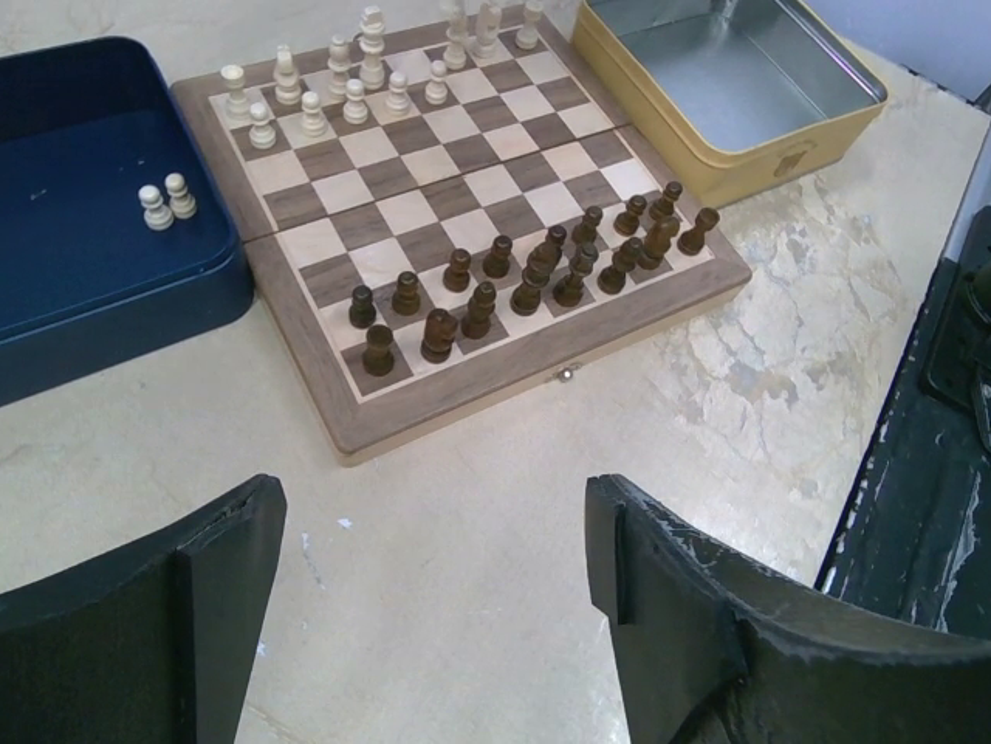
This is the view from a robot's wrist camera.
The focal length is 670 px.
1. In the approach direction, what's the distance between the fingertips and the dark blue tray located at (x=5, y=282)? I need it in inches. Reply in plain English.
The forward distance from the fingertips along the tool axis to the dark blue tray is 8.5 inches.
2. Approach-axis distance from fingertips to the chessboard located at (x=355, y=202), please. I need it in inches. Reply in plain English.
The approach-axis offset between the TCP and the chessboard is 10.9 inches.
3. The dark blue tray right of the gripper?
no
4. Relative to the hand, does the chessboard fall on the left or right? Reply in plain English.
Relative to the gripper, the chessboard is on the left.
